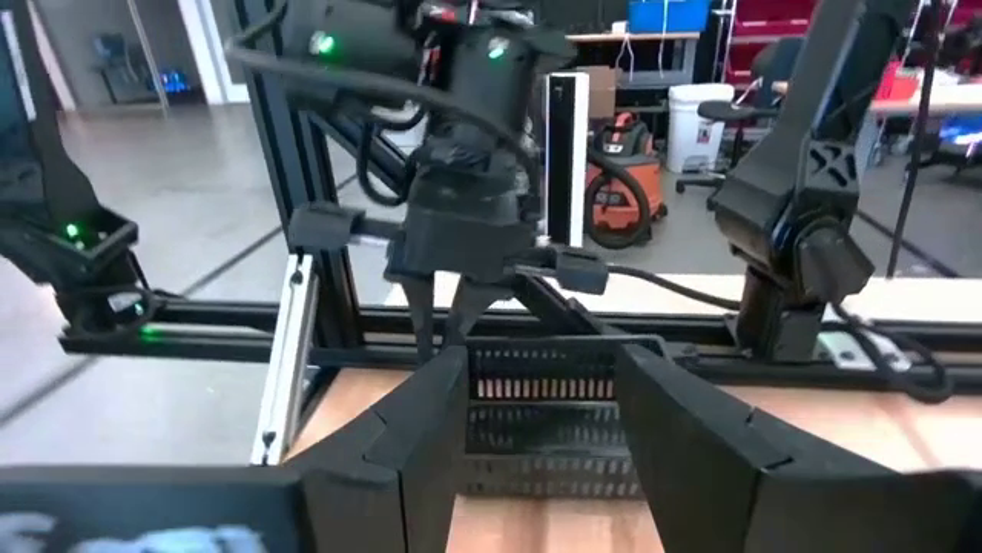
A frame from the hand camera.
[INFO] wrist cam up-down from the gripper axis to the carried black basket at pixel (519, 420) (cm): down by 16
[INFO] the carried black basket at pixel (519, 420) depth along approach from the fingertips (cm): 19
